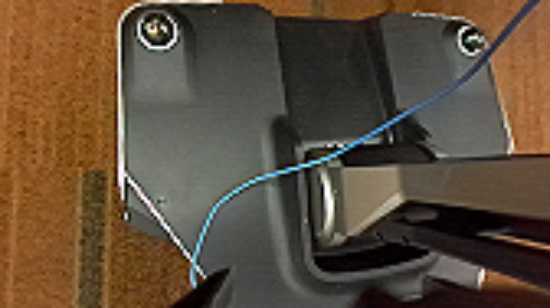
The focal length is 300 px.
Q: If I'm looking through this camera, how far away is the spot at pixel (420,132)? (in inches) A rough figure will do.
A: around 19 in
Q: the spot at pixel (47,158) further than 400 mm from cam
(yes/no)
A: yes
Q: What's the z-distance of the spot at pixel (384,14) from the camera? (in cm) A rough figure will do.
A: around 52 cm
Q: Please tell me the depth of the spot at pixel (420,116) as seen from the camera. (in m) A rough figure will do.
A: around 0.50 m
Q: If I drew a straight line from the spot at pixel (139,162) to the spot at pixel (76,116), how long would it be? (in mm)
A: around 361 mm
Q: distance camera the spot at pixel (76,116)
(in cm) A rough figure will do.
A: around 63 cm
